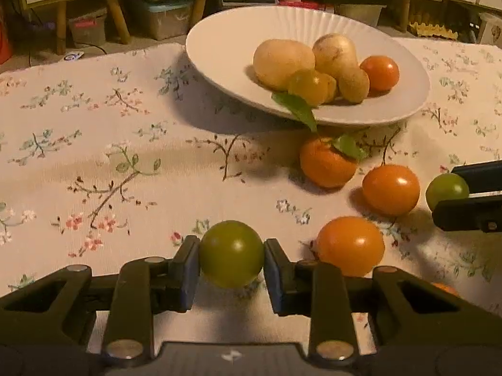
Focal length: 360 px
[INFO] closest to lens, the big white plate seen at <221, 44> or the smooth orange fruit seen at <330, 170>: smooth orange fruit
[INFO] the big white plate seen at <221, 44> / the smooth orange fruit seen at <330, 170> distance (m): 0.163
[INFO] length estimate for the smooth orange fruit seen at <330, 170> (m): 0.037
